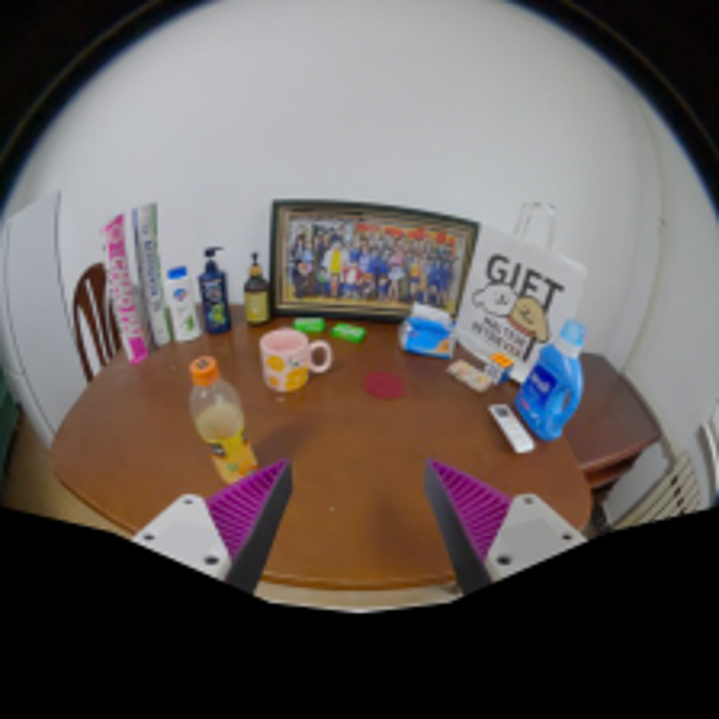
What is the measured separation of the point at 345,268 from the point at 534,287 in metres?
0.52

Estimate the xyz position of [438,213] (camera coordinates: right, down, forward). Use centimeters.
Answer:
(22.2, -41.7, 71.2)

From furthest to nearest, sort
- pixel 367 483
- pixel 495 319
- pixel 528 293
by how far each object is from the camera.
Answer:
pixel 495 319
pixel 528 293
pixel 367 483

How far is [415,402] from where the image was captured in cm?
57.2

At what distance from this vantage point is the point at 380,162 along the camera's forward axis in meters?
0.69

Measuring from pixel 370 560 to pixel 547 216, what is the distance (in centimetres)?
110.4

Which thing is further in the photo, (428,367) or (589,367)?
(589,367)

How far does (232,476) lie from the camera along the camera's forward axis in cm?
34.0

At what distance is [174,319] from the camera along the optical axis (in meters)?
0.63

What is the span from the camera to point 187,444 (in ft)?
1.35

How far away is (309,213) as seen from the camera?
71.5 cm

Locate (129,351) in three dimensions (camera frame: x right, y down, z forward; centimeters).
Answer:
(-60.1, -1.7, 53.9)

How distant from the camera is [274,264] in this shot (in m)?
0.76

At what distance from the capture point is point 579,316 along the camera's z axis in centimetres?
98.4

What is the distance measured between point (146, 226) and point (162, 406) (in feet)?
1.42

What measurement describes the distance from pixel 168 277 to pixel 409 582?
807mm

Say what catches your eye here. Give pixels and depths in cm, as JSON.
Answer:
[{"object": "round wooden table", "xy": [354, 467], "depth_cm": 42.8}]

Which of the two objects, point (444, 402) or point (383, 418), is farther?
point (444, 402)
